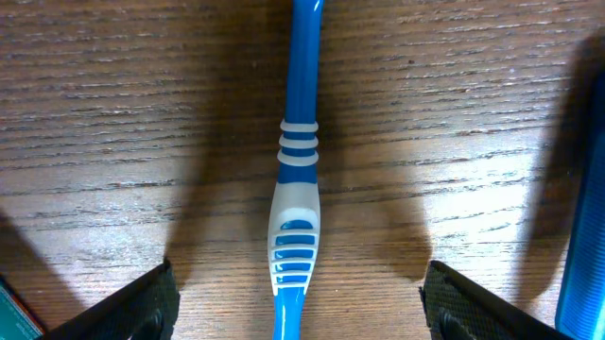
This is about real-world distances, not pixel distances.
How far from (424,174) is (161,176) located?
70 millimetres

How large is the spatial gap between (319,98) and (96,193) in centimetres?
6.5

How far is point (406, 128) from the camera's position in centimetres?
7.6

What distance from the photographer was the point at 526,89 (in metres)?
0.07

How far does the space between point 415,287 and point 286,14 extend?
9.1 cm

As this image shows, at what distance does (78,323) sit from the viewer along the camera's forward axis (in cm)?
6.0

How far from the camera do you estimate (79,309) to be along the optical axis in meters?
0.10

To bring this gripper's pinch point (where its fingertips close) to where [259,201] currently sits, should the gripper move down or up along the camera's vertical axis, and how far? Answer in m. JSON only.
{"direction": "up", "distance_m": 0.025}

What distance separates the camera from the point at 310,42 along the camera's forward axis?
2.43 inches

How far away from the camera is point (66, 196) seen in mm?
83

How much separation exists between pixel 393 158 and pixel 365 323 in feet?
0.22

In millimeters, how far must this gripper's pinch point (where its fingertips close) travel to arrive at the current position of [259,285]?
15

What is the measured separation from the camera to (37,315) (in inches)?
4.10

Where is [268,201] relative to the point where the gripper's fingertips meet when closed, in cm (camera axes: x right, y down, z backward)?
(-0.8, -2.5, 1.0)

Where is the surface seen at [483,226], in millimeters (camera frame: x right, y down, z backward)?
(54, 16, -91)

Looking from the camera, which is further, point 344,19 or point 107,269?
point 107,269

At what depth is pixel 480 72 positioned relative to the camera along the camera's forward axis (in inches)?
2.77

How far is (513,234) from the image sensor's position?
9.2 cm

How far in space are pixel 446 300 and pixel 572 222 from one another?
47mm

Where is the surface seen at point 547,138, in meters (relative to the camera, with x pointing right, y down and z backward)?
(0.063, -0.008, -0.078)

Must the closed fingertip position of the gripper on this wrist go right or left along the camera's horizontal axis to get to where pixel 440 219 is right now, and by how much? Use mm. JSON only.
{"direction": "right", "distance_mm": 41}

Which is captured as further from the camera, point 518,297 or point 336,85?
point 518,297

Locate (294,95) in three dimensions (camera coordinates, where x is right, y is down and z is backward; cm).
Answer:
(-0.2, -1.6, -6.5)

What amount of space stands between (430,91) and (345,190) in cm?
3.3

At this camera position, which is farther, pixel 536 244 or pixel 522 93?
pixel 536 244
